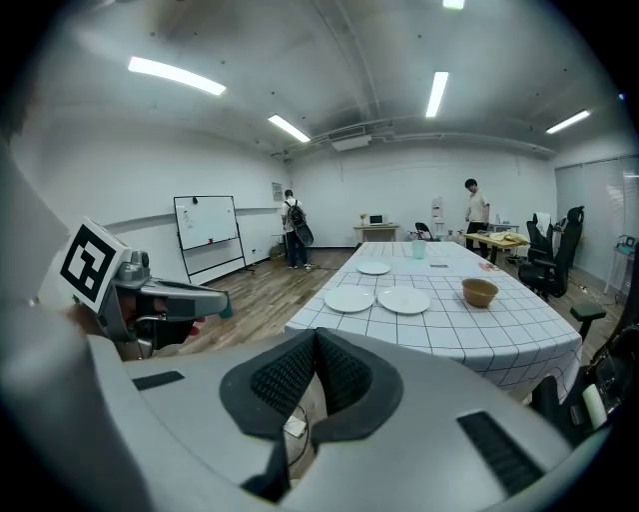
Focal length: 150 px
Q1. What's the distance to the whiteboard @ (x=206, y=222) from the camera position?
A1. 2373 mm

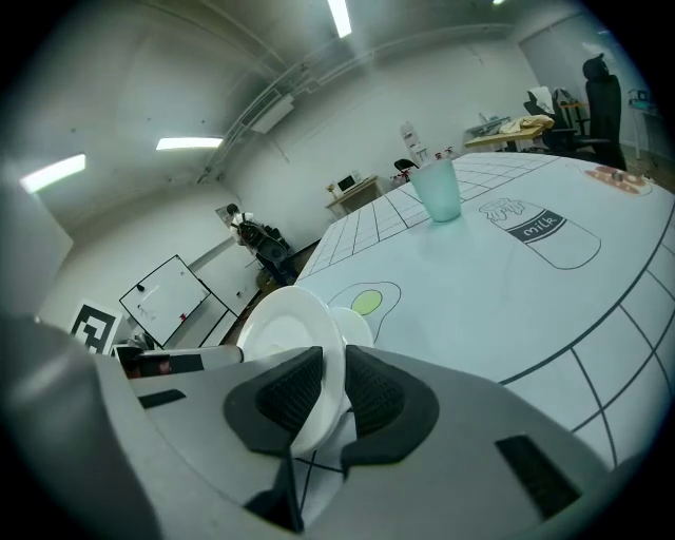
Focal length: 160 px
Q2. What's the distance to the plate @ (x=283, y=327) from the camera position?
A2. 147 mm

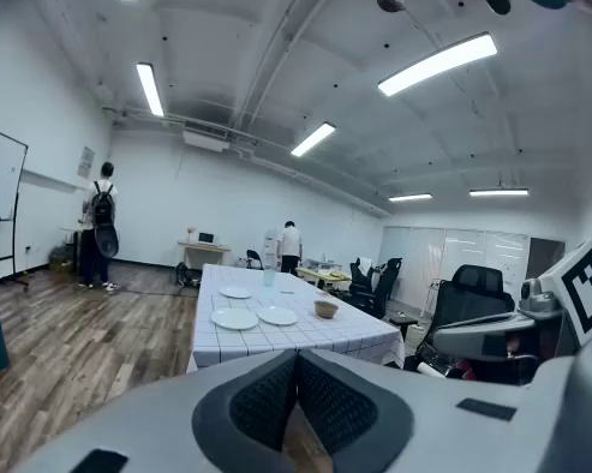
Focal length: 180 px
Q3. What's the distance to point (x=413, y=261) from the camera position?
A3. 4765 mm

